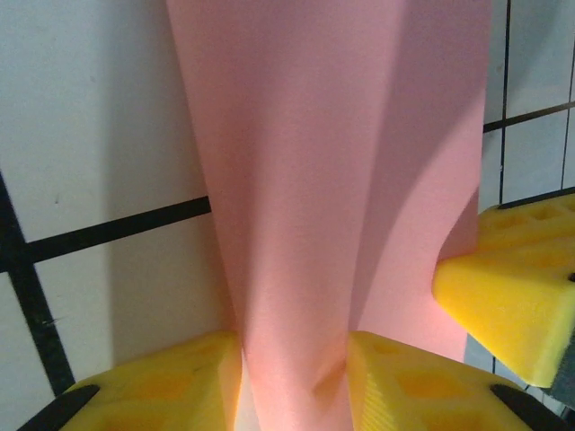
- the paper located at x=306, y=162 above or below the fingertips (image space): above
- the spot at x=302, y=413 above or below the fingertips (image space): below
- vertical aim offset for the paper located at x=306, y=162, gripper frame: 0.047 meters up
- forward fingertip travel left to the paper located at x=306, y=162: 0.012 meters
